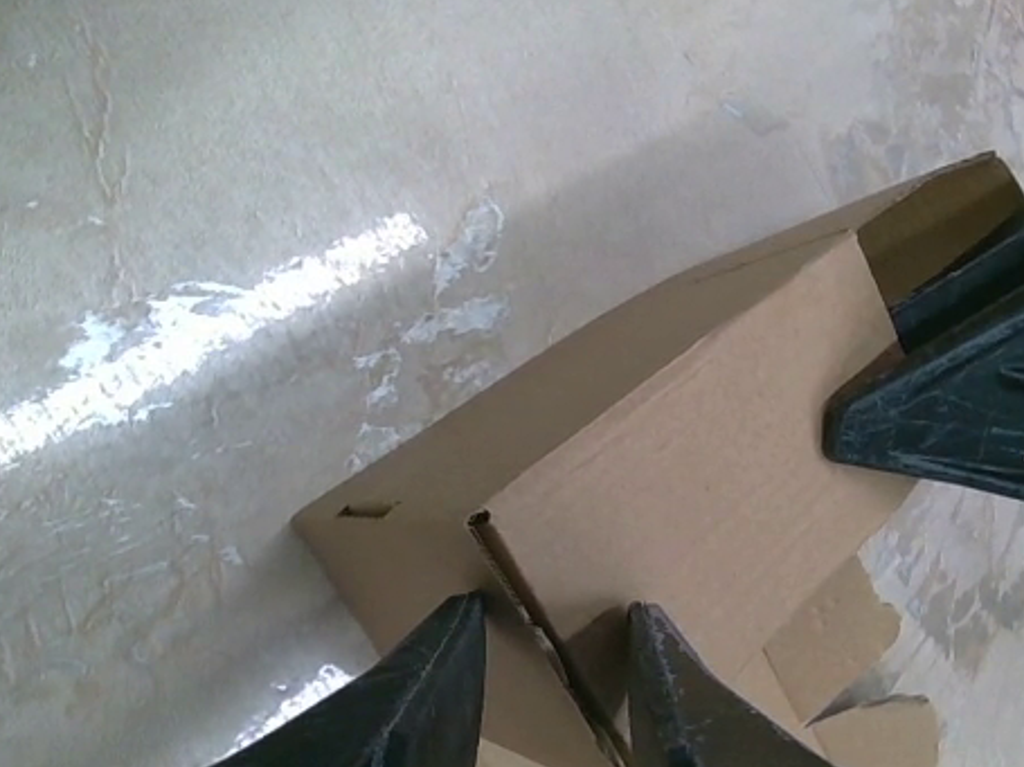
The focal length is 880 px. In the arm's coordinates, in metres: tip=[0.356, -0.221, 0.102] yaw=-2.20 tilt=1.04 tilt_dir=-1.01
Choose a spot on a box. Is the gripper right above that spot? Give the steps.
Box: at (640, 464)
Spot straight below the gripper: (553, 615)
Gap right in the image ~ 0.012 m
Gap up in the image ~ 0.026 m
Image right, in the arm's axes = (cos(yaw), sin(yaw)) = (cos(-2.20), sin(-2.20)) = (-0.589, -0.808)
Image up, in the arm's axes = (-sin(yaw), cos(yaw)) = (0.808, -0.589)
Move = gap right * image right + gap up * image up = 0.012 * (-0.589, -0.808) + 0.026 * (0.808, -0.589) = (0.014, -0.025) m
Target = tip + move = (0.356, -0.221) + (0.014, -0.025) = (0.370, -0.246) m
Distance to move = sqrt(0.014**2 + (-0.025)**2) = 0.029 m
Lined up (within 0.02 m)? 0.029 >= 0.02, so no
